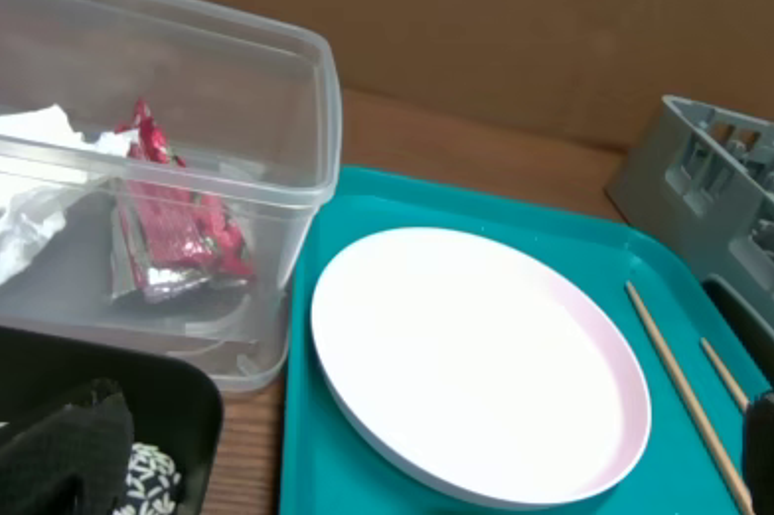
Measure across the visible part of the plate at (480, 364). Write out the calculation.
Physical size ≈ 18.0 cm
Opposite edges: (316, 289), (643, 453)
Apparent size = √((643 - 316)² + (453 - 289)²) = 366 px
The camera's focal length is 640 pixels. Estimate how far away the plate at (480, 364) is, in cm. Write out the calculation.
Depth = focal length × physical size / apparent size = 640 × 18.0 / 366 = 31.5 cm
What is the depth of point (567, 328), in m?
0.390
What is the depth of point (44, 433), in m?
0.075
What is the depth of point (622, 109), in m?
0.685
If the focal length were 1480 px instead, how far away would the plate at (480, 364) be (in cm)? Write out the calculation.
Depth = focal length × physical size / apparent size = 1480 × 18.0 / 366 = 72.8 cm
